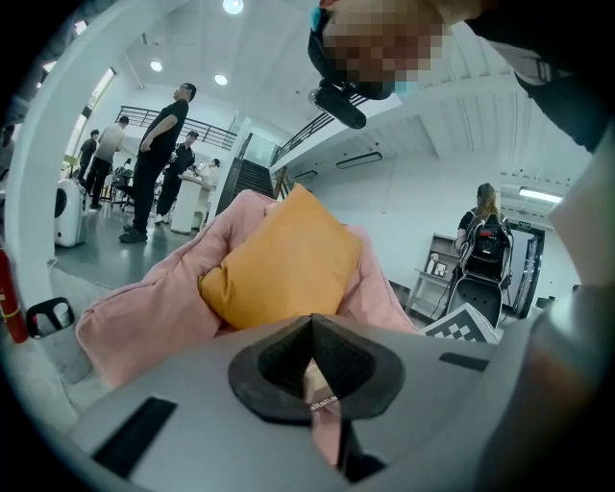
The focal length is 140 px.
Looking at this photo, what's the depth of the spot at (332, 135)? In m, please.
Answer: 2.331 m.
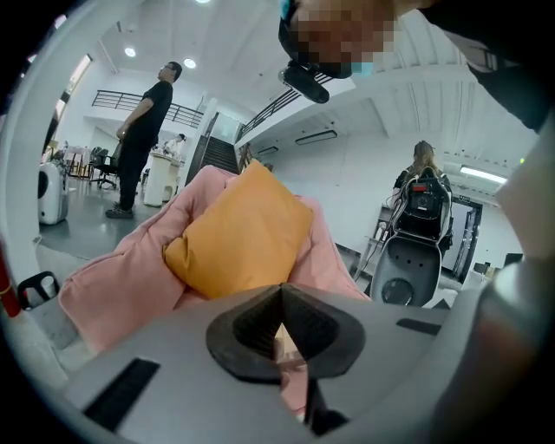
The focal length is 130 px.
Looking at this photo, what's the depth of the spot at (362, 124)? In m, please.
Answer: 2.041 m.
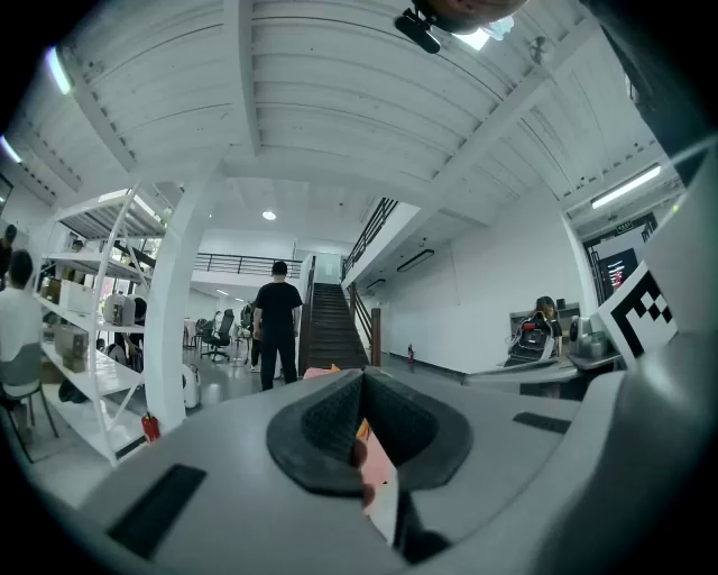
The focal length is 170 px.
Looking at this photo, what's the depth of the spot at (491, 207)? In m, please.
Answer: 2.045 m.
